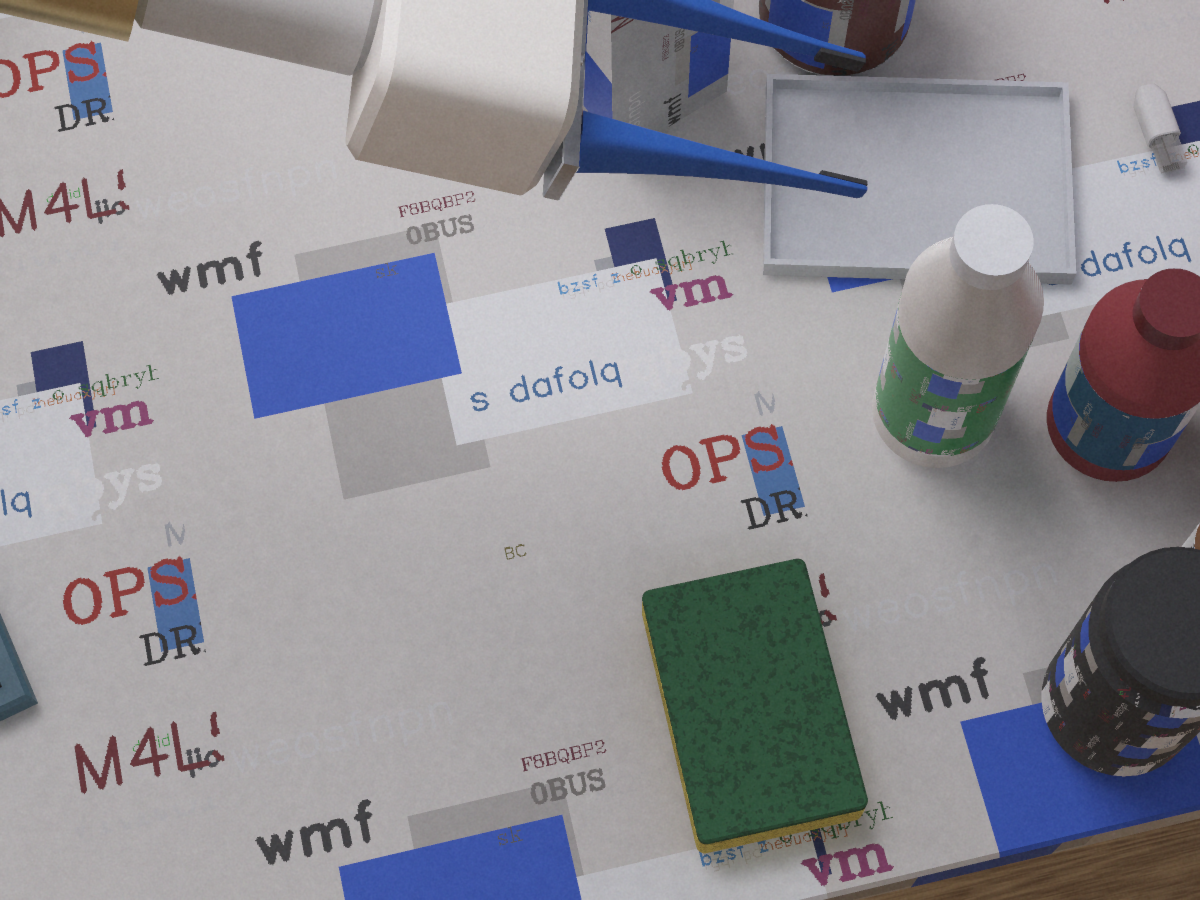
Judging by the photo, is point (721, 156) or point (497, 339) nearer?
point (721, 156)

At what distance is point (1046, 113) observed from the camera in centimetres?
102.7

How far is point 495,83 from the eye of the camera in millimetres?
662

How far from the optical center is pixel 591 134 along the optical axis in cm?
68.7

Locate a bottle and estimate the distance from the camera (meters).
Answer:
[1130, 378], 0.876 meters

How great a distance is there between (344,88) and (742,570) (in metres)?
0.315

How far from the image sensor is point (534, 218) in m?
1.015

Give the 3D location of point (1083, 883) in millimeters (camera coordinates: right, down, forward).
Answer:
(404, 363, 1802)

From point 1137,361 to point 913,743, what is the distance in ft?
0.619

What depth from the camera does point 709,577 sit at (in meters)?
0.923

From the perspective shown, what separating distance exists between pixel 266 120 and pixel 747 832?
414 millimetres

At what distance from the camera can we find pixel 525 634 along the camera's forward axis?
94.2 centimetres

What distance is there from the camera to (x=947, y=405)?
0.898 meters

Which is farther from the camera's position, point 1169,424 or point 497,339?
point 497,339

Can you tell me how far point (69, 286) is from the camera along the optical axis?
3.298 ft

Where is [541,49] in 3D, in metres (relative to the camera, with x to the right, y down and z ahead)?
(-0.018, -0.125, 0.671)

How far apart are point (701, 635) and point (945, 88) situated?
302 millimetres

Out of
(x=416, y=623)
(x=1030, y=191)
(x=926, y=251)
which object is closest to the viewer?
(x=926, y=251)
